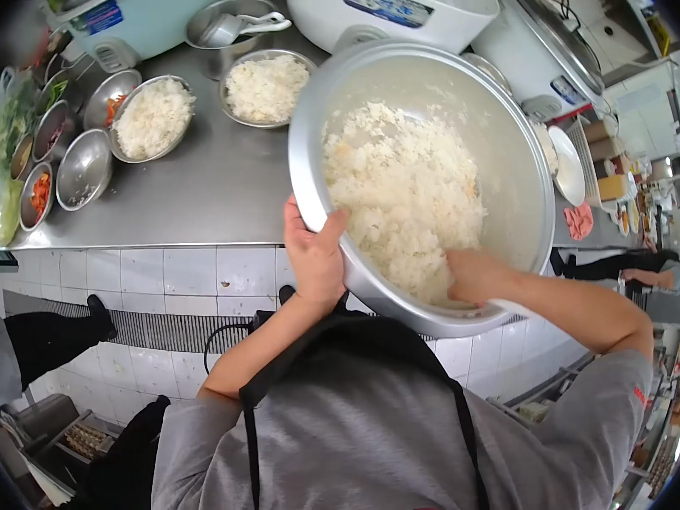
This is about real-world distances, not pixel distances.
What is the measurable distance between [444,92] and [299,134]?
33.7cm

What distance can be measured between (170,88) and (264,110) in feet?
0.601

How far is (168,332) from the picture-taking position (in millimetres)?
1112

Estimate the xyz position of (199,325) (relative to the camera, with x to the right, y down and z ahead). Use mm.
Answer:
(-719, 363, 1166)

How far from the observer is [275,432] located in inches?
6.77

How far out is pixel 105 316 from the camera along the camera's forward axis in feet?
3.302

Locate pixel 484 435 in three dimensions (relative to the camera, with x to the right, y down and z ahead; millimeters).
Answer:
(110, 137, 141)

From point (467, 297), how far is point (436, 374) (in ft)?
0.374

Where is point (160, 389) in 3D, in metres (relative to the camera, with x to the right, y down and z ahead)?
(-0.983, 0.743, 1.041)

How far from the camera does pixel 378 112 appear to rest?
1.422 ft

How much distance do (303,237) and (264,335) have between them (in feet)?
0.376

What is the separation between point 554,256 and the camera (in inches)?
65.38

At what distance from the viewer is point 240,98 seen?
34.1 centimetres

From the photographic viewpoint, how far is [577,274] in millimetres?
1774

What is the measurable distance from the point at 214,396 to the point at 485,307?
0.358 meters

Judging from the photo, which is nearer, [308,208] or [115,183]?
[308,208]

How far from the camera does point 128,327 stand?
105.9cm

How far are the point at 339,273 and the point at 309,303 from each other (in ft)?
0.139

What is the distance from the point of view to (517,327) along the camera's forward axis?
1.596 metres

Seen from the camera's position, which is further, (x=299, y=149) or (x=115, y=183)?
(x=115, y=183)
